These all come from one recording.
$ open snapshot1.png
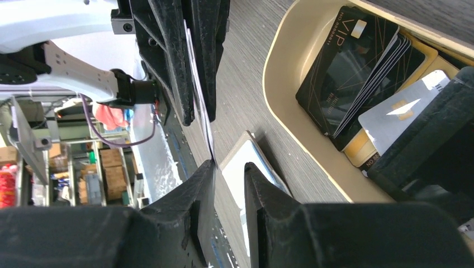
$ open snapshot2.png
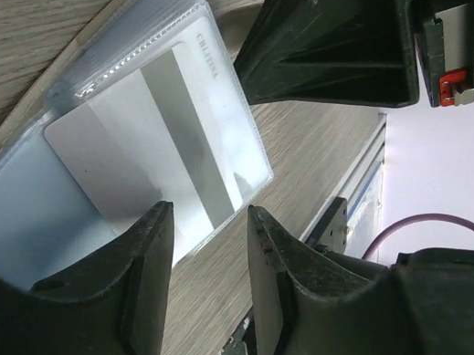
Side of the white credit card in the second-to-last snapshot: right.
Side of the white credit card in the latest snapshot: left.
